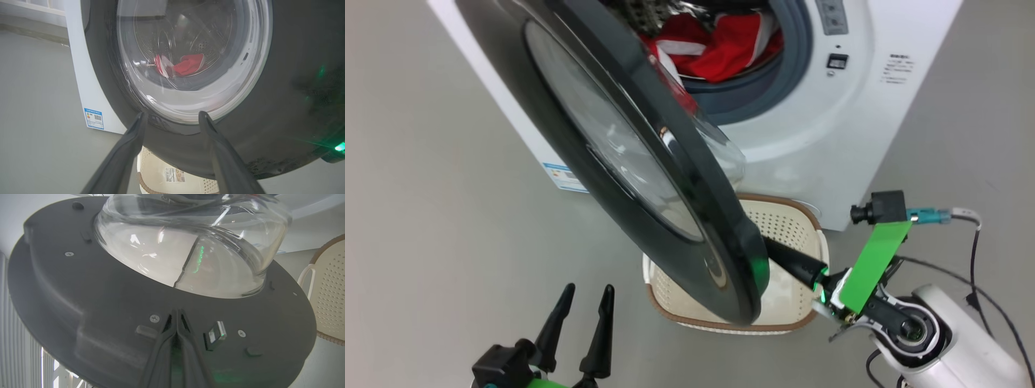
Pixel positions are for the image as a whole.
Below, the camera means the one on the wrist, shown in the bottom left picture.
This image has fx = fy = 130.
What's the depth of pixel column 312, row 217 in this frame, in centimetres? Looks like 27.0 centimetres.
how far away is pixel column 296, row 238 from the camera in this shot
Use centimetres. Roughly 37.4 centimetres.
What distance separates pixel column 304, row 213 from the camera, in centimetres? Somewhere near 27.3 centimetres.
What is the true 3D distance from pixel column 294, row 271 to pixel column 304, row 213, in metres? I'd say 0.297 metres.
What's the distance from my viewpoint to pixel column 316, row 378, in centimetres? I'd estimate 34.9 centimetres.
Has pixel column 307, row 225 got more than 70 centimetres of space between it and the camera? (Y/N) N.
